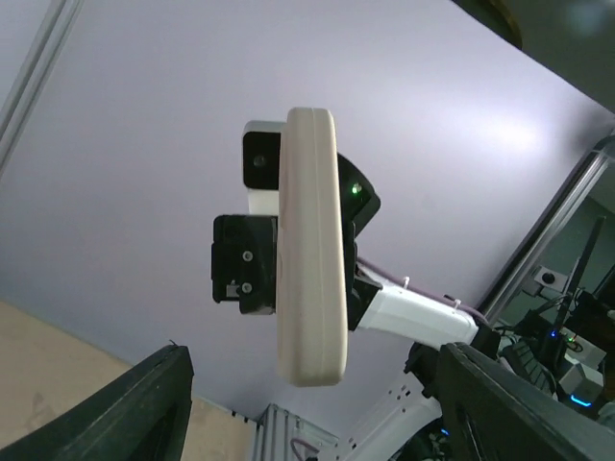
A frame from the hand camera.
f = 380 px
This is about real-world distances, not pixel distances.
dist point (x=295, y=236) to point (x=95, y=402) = 5.0cm
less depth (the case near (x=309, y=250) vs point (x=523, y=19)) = the case near (x=309, y=250)
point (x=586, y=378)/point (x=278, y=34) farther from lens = point (x=586, y=378)
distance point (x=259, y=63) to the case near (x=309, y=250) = 71.8cm
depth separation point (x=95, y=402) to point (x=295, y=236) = 2.3cm
